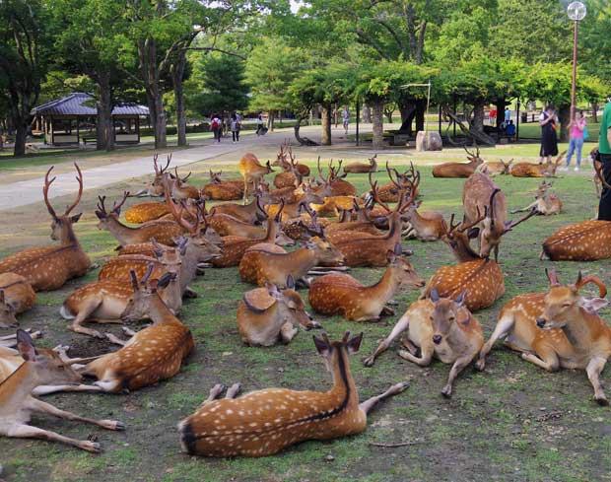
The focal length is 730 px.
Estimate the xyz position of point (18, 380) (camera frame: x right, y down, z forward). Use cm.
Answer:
(-134, 65, 339)

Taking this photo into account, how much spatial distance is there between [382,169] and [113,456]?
45.3 feet

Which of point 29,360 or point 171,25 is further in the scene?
point 171,25

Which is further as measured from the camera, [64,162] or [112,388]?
[64,162]

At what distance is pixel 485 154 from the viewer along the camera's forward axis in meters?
20.5

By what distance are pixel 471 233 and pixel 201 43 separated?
2702 inches

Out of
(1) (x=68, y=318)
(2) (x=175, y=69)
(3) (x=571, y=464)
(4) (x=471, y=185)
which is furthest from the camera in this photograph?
(2) (x=175, y=69)

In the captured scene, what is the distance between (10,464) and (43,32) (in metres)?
24.4

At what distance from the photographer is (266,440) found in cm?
308

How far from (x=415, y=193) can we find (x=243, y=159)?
4.41 metres

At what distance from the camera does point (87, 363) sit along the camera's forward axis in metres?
4.15

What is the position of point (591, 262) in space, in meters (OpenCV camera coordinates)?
(2.56, 0.19, 6.51)

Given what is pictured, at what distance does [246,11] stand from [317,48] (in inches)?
335

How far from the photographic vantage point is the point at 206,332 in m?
4.89

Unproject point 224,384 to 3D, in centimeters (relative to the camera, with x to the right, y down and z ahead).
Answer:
(-44, 78, 395)

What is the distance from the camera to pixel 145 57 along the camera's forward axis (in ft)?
81.0

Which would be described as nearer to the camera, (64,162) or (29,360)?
(29,360)

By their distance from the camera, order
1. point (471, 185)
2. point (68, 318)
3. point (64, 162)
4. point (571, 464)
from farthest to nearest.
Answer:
point (64, 162) → point (471, 185) → point (68, 318) → point (571, 464)

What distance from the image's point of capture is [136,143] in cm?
3269

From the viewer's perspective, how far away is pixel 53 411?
3455 mm

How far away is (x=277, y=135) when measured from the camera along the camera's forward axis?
37750 millimetres

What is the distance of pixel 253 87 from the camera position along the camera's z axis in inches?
1797

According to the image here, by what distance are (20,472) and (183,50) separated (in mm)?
24328
